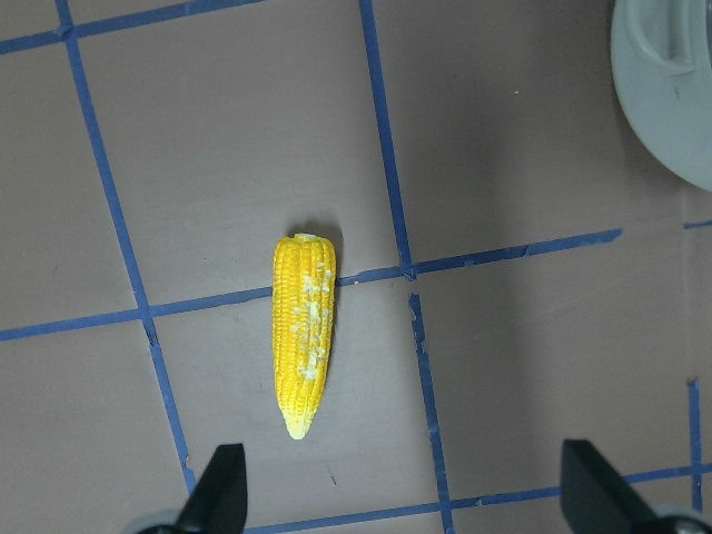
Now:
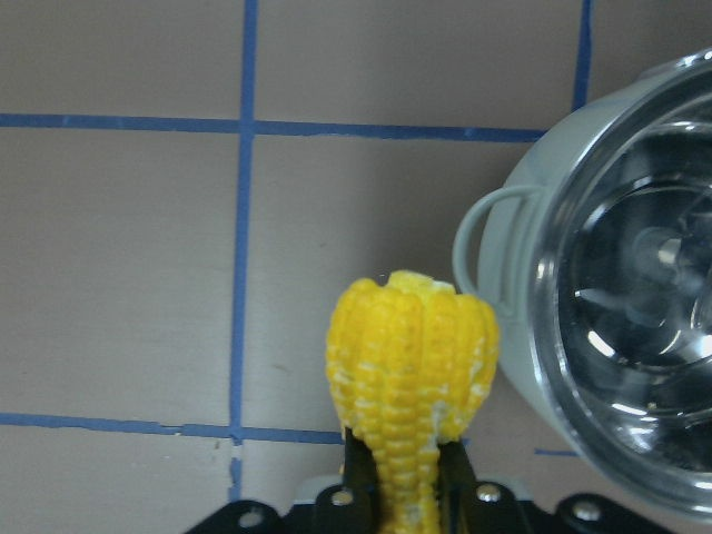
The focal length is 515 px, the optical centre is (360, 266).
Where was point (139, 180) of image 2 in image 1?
[308, 38]
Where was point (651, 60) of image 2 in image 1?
out of view
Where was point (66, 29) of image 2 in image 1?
out of view
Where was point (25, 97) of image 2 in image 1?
out of view
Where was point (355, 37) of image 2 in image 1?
out of view
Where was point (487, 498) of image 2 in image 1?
on the gripper
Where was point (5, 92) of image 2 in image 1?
out of view
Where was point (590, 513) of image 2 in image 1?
on the gripper
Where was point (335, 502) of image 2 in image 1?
on the gripper
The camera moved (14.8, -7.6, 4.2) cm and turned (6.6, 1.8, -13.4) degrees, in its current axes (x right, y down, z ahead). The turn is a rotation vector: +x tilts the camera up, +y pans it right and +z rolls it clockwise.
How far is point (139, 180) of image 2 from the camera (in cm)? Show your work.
Same point in image 1: (308, 38)
Lens distortion: small
Corrected for the turn = (308, 38) rotated by (-6.6, -1.8, 13.4) degrees = (340, 98)
Shift in x = 340 - 139 = 201 px
Pixels from centre = 340 - 360 = -20 px
Depth = (focal length * move right - pixels from centre * move ahead) / shift = (515 * 14.8 - (-20) * 4.2) / 201 = (7622 - (-84)) / 201 = 7706 / 201 = 38.3 cm
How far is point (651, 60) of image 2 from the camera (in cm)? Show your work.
Same point in image 1: out of view, so can't triangulate
Estimated depth ≈ 36.2 cm
